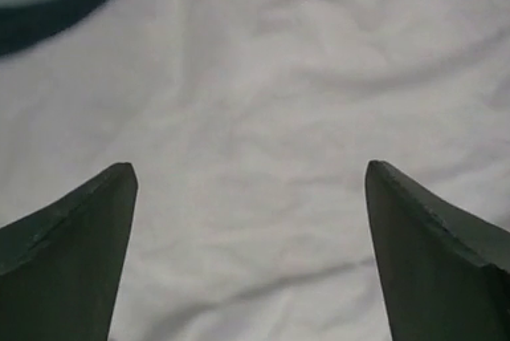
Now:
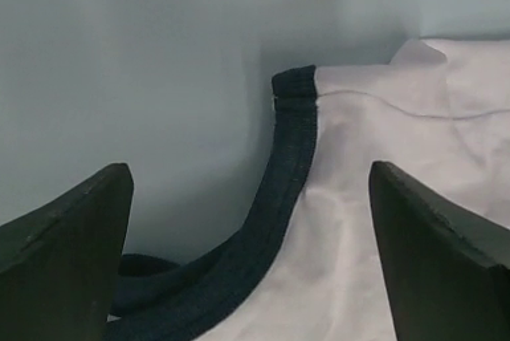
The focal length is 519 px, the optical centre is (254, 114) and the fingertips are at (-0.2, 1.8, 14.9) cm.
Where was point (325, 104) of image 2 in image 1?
out of view
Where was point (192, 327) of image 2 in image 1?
[45, 27]
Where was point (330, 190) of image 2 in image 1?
out of view
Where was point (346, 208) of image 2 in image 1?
out of view
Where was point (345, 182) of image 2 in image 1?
out of view
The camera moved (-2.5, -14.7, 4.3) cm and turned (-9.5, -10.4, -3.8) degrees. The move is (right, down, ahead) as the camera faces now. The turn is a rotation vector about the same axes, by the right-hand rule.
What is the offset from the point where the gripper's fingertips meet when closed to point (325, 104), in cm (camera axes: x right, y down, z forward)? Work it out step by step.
Same point in image 1: out of view, so can't triangulate
Depth by eye ~ 19.7 cm
Right of the camera = (x - centre x) * depth / focal length = (325 - 254) * 19.7 / 519 = 2.7 cm
Down from the camera = (y - centre y) * depth / focal length = (104 - 114) * 19.7 / 519 = -0.4 cm
Offset = (right, down, depth) - fingertips = (2.7, -0.4, 19.7) - (-0.2, 1.8, 14.9) = (2.9, -2.2, 4.8) cm
Between the fingers? no
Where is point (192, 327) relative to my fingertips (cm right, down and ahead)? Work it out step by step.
Same point in image 1: (45, 27)
Lens distortion: small
Without the rotation = (45, 27) rotated by (9.5, 10.4, 3.8) degrees = (151, -68)
Disparity in y = -68 - 327 = -395 px
Pixels from centre = -68 - 114 = -182 px
Depth = (focal length * move down - pixels from centre * move ahead) / disparity = (519 * (-14.7) - (-182) * 4.3) / (-395) = (-7629.3 - (-782.6)) / (-395) = -6846.7 / (-395) = 17.3 cm
Right of the camera = (x - centre x) * depth / focal length = (192 - 254) * 17.3 / 519 = -2.1 cm
Down from the camera = (y - centre y) * depth / focal length = (327 - 114) * 17.3 / 519 = 7.1 cm
Offset = (right, down, depth) - fingertips = (-2.1, 7.1, 17.3) - (-0.2, 1.8, 14.9) = (-1.9, 5.3, 2.4) cm
Between the fingers? no
